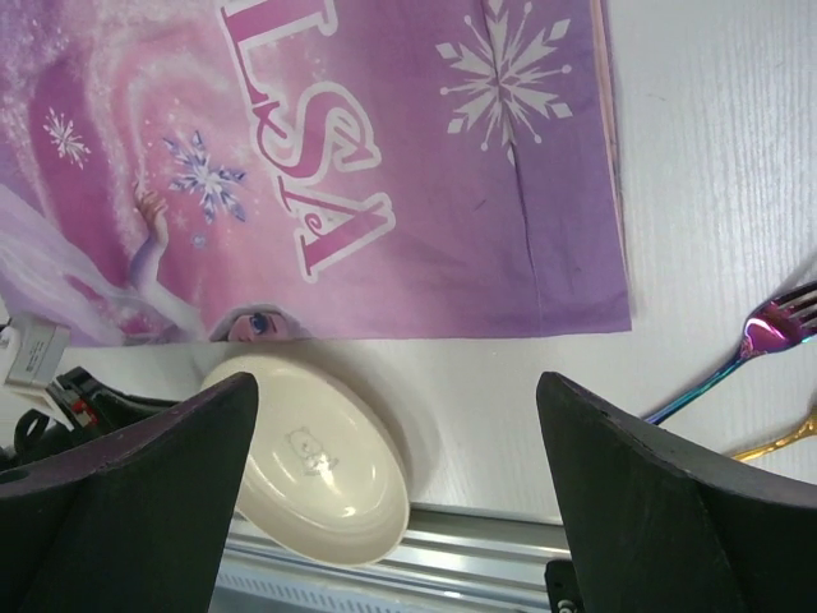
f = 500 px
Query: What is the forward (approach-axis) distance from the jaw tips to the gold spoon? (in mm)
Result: 38
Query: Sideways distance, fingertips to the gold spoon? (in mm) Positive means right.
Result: 213
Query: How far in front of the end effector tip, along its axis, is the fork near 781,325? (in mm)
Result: 70
